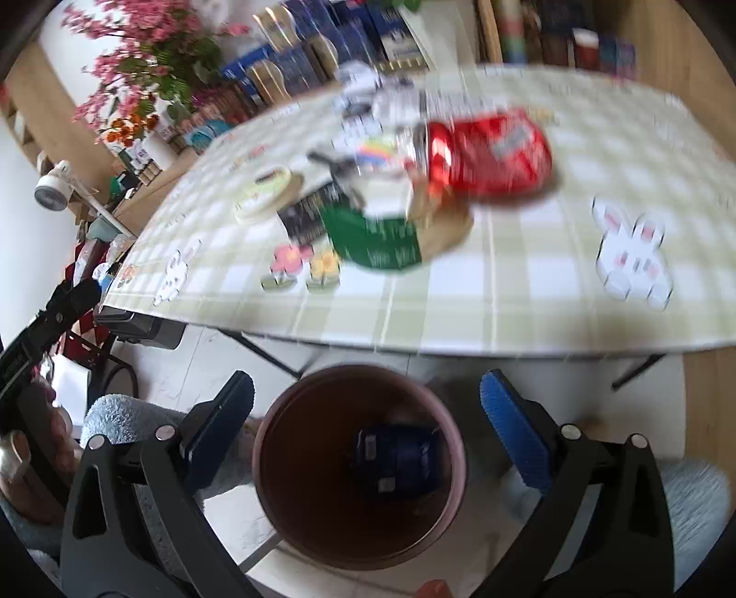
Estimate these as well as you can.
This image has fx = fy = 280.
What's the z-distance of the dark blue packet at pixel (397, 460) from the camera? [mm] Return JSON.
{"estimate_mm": 413}

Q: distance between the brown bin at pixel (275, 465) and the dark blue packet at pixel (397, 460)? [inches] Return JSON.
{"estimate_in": 7.9}

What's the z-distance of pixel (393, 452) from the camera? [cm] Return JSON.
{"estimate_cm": 42.0}

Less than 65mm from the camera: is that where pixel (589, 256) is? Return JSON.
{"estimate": false}

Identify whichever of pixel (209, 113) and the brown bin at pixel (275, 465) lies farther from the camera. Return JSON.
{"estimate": "pixel (209, 113)"}

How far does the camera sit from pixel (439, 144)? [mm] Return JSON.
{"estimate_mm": 166}

